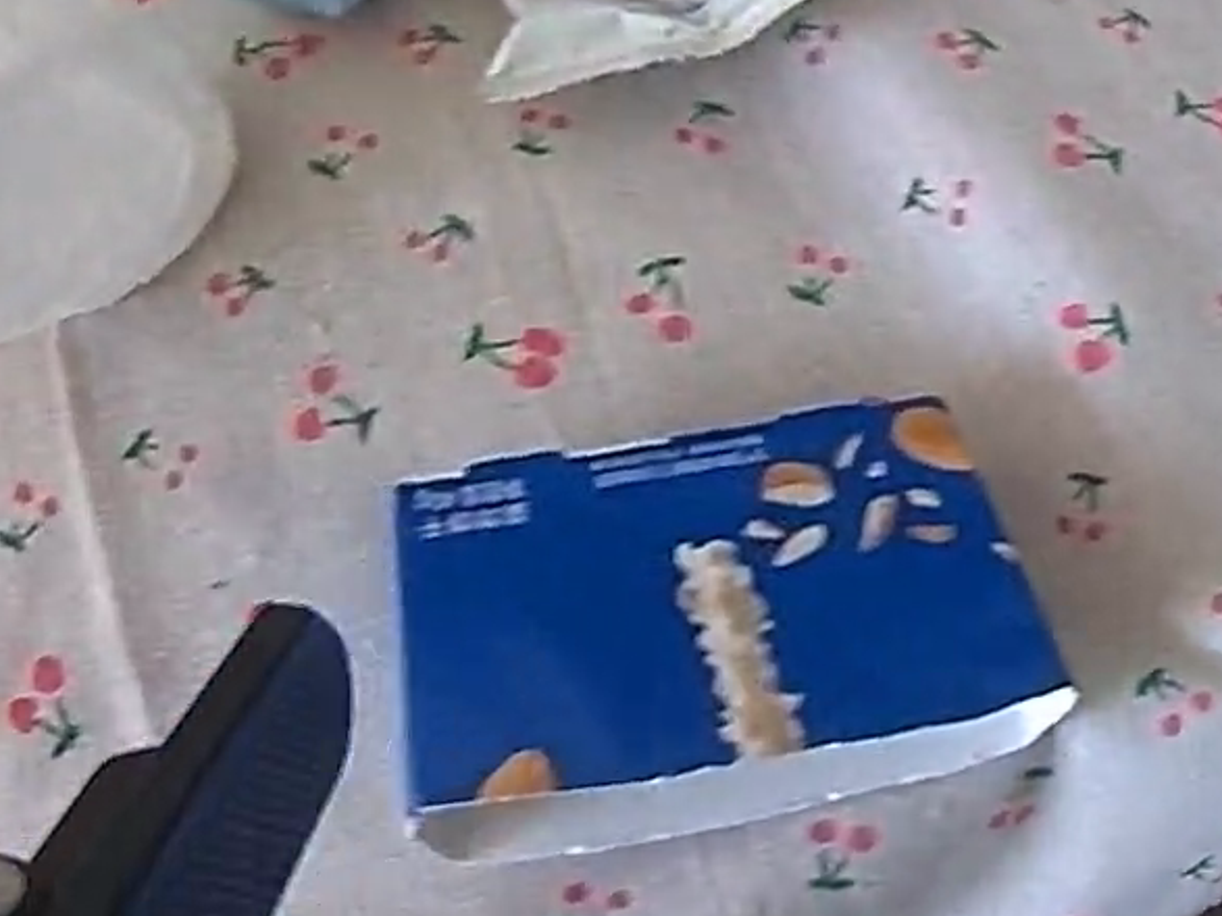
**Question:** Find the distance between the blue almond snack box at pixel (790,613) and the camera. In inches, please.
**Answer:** About 6.9 in.

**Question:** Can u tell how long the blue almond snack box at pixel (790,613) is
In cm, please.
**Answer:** About 8.9 cm.

